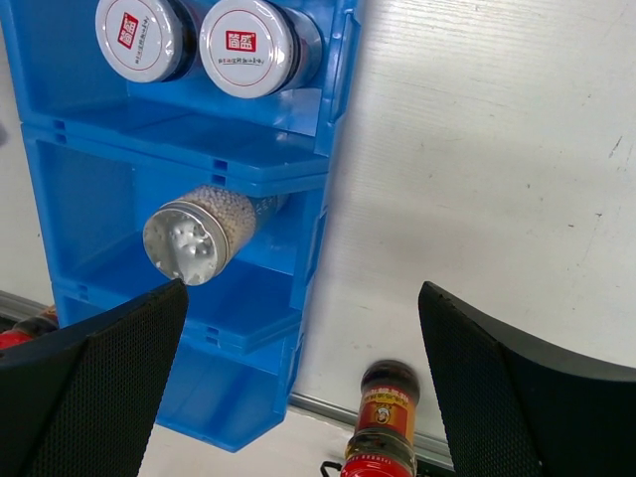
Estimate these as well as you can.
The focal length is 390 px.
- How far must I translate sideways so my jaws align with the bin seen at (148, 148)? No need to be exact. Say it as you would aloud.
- left by five inches
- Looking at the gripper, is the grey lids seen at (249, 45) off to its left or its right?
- left
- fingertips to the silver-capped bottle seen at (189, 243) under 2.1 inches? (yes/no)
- no
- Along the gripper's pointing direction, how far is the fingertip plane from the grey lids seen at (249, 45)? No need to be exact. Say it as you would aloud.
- seven inches
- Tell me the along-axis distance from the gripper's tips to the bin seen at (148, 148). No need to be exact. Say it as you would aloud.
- six inches
